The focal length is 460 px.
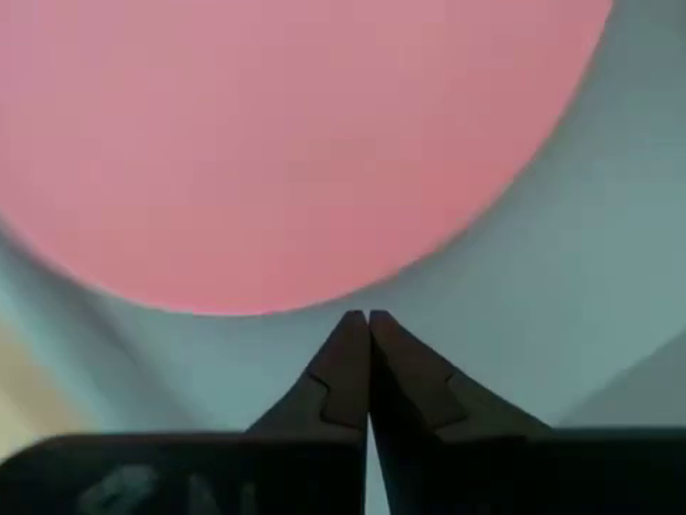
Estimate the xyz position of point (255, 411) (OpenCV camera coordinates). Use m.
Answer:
(-0.033, 0.058, 0.176)

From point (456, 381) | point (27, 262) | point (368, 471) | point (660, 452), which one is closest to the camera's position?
point (660, 452)

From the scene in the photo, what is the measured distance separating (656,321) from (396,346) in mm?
96

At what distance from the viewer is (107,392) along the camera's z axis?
0.187 m

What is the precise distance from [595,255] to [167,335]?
15.1cm

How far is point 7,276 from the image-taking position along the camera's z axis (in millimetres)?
191

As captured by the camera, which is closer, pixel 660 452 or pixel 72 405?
pixel 660 452

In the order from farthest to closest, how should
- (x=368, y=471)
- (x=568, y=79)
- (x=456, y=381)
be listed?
(x=368, y=471), (x=568, y=79), (x=456, y=381)

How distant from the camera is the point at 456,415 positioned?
6.2 centimetres

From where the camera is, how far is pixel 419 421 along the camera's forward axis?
0.068 meters

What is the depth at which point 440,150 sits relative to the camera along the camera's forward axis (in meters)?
0.136

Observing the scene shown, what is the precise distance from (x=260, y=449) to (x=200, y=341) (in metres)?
0.152

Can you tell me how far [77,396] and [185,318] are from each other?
0.062m

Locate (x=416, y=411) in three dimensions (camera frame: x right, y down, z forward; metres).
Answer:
(0.011, 0.022, 0.069)

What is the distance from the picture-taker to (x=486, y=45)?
13.4 cm

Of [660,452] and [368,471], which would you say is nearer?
[660,452]

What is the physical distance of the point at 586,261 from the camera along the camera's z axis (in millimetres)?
137

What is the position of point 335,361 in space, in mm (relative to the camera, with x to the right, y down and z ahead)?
(-1, 17, 78)

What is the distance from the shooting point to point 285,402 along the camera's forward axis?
6.5cm

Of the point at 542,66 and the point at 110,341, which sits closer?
the point at 542,66

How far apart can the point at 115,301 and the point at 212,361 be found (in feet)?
0.154

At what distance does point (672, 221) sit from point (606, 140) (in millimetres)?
29

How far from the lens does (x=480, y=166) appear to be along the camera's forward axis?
0.135 meters
